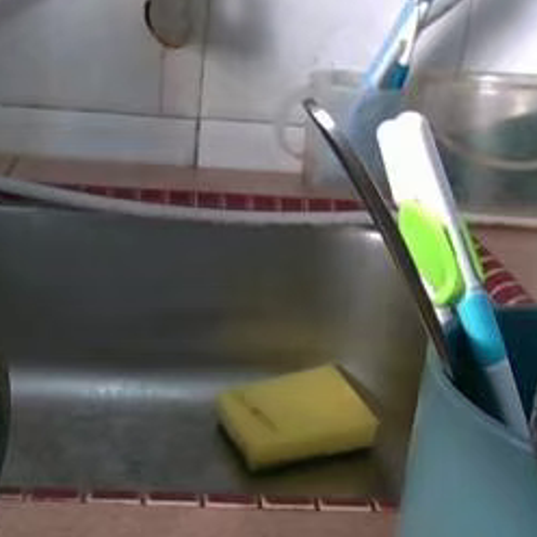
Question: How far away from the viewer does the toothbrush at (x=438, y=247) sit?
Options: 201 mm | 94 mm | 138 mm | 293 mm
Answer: 201 mm

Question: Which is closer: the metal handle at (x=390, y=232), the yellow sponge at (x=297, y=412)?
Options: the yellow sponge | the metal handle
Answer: the metal handle

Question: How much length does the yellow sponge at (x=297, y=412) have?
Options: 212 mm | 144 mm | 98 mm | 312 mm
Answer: 98 mm

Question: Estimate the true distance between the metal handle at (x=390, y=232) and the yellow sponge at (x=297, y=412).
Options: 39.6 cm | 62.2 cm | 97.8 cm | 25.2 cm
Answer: 39.6 cm

